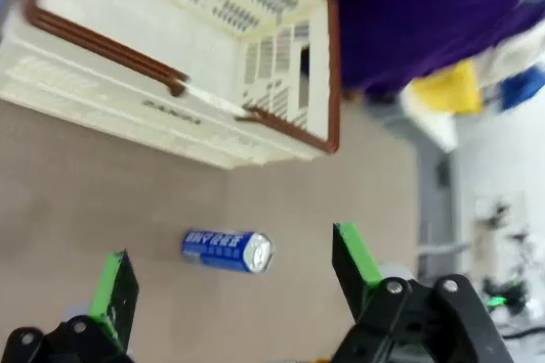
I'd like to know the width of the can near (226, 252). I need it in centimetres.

4.7

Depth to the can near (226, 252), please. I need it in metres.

0.434

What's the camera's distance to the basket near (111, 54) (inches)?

10.4

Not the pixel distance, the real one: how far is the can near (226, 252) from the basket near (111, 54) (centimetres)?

27.6

